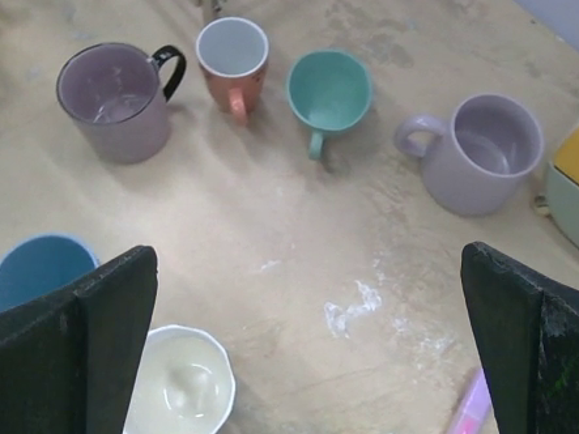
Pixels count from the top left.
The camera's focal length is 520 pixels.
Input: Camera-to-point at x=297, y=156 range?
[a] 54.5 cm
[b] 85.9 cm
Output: a
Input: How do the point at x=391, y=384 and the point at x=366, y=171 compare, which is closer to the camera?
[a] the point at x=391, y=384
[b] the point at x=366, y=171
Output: a
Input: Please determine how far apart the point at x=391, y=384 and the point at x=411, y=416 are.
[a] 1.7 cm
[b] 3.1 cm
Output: b
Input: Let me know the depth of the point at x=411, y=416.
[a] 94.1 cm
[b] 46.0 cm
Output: b
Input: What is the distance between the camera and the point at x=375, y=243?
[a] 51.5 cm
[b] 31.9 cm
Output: a
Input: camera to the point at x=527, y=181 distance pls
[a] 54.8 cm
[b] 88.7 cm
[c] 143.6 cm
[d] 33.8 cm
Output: a
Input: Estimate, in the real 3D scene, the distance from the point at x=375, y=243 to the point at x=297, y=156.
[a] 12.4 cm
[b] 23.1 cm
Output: a
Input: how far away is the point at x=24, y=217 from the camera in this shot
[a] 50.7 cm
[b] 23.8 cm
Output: a
